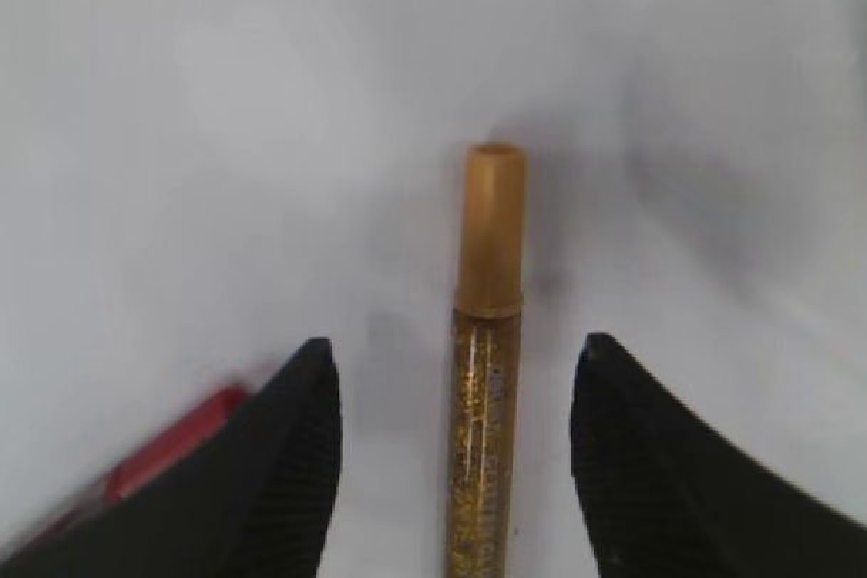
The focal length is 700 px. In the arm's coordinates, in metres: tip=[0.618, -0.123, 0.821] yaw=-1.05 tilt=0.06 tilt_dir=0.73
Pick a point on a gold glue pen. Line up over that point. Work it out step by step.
Gold glue pen: pixel (484, 379)
Where the gripper would land: (451, 310)
Offset right in the picture ≈ 0.006 m
Offset up in the picture ≈ -0.013 m
Picture right, in the arm's axes = (cos(yaw), sin(yaw)) = (cos(-1.05), sin(-1.05)) = (0.498, -0.867)
Picture up, in the arm's axes = (-sin(yaw), cos(yaw)) = (0.867, 0.498)
Move = offset right × picture right + offset up × picture up = 0.006 × (0.498, -0.867) + (-0.013) × (0.867, 0.498) = (-0.008, -0.012) m
Target = tip + move = (0.618, -0.123) + (-0.008, -0.012) = (0.610, -0.135) m
Distance to move = √((-0.008)² + (-0.012)²) = 0.014 m
Lined up before the move (within 0.02 m)? 0.014 < 0.02, so yes
